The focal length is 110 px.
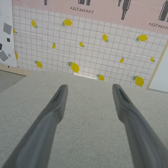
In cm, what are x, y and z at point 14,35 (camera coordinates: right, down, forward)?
(-62.2, -43.5, 99.1)

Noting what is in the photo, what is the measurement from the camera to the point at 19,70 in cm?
116.4

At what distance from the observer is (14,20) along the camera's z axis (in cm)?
92.8

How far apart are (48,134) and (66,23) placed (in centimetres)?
96.1

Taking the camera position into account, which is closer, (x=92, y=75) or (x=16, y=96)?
(x=16, y=96)

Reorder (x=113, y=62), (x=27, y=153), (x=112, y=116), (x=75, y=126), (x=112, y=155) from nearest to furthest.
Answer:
(x=27, y=153) < (x=112, y=155) < (x=75, y=126) < (x=112, y=116) < (x=113, y=62)

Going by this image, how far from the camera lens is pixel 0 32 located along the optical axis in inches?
39.41

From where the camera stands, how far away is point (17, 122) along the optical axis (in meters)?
0.26

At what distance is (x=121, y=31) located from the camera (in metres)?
0.85

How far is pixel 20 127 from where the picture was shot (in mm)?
251

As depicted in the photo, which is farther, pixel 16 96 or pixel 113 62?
pixel 113 62

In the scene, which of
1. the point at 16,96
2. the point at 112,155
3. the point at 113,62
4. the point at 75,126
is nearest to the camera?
the point at 112,155

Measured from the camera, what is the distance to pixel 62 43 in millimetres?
958

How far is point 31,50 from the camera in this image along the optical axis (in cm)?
103.3

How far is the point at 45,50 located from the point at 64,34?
231mm

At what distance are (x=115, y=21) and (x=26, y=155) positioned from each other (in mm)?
949

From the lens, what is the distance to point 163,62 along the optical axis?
1.05m

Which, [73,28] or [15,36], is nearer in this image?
[73,28]

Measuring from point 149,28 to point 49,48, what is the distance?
2.657 feet

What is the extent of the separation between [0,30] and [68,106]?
1.12 meters

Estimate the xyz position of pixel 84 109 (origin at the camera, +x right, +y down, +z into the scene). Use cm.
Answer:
(0.2, 7.1, 31.9)

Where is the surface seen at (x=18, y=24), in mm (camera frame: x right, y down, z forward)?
(-557, -508, 939)

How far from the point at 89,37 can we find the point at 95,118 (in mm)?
761
